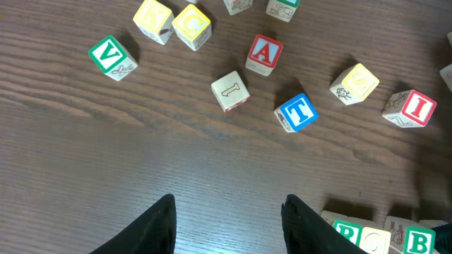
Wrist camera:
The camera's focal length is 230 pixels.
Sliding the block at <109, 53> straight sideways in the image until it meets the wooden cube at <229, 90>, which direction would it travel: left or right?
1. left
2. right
2
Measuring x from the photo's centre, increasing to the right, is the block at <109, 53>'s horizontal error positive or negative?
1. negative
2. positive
1
